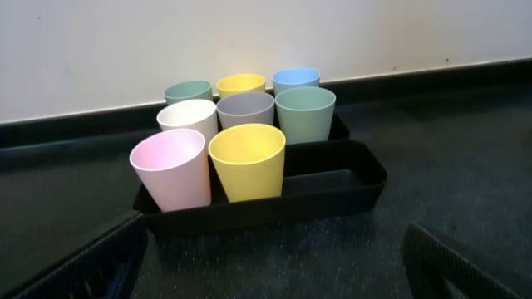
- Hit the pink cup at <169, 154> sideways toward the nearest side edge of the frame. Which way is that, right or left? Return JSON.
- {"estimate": "left"}
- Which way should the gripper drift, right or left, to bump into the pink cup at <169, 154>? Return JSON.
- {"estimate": "left"}
